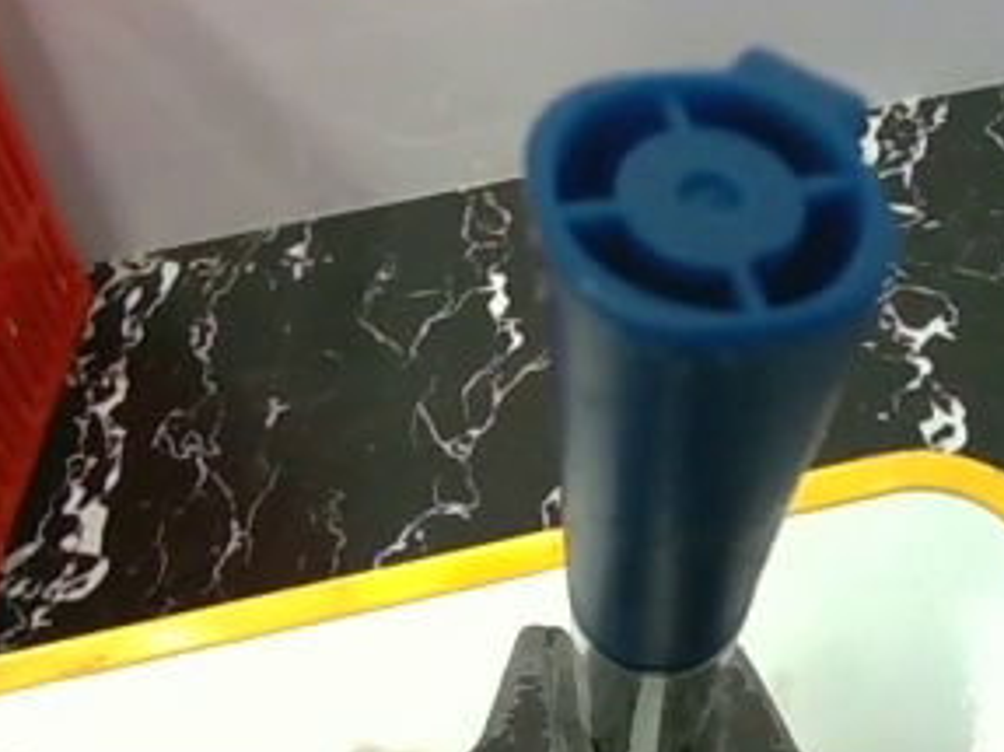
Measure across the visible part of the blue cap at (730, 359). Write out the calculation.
Physical span ≈ 1.2 cm
Opposite edges: (559, 377), (854, 347)
Span in pixels = sqrt((854 - 559)^2 + (377 - 347)^2) = 297 px
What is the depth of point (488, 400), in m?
0.53
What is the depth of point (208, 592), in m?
0.49
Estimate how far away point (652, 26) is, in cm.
58.1
